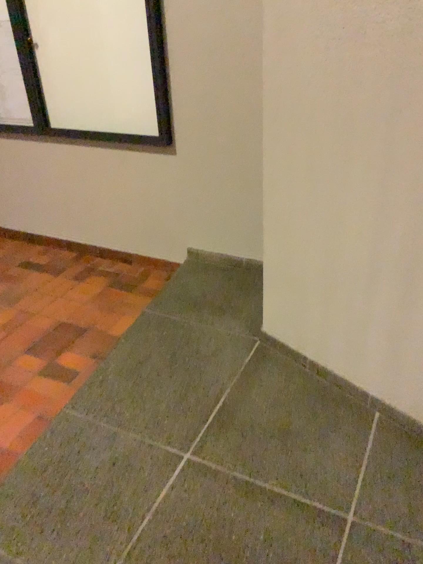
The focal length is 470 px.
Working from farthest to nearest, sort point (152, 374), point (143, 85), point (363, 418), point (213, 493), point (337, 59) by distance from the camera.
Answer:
point (143, 85), point (152, 374), point (363, 418), point (213, 493), point (337, 59)

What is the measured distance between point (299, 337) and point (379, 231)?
676mm

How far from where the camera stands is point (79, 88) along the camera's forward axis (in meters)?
2.85

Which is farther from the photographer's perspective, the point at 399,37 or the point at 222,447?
the point at 222,447

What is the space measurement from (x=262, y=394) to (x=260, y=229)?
1126 mm

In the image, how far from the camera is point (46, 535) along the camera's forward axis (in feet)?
4.79

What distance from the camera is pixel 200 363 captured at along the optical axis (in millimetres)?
2135

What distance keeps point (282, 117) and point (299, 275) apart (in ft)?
2.05

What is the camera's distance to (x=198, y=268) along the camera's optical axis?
2.88 m

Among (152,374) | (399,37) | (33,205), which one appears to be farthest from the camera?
(33,205)

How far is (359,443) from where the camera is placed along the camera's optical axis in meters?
1.71

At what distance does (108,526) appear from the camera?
4.84 ft

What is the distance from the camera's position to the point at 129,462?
1.68 metres

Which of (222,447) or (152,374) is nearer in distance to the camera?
(222,447)

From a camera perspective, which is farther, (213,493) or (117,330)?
(117,330)

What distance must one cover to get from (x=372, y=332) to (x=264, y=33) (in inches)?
45.1

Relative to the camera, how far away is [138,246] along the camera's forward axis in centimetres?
324

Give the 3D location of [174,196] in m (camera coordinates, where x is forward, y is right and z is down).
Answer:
(2.91, -0.23, -0.49)

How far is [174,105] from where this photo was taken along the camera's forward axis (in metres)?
2.63

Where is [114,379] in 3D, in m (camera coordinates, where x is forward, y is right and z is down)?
(2.07, -0.42, 0.45)

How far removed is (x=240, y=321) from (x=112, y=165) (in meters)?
1.38

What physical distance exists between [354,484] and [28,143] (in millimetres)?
2927

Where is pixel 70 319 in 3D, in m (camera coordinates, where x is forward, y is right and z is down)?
(2.77, -0.83, 0.26)
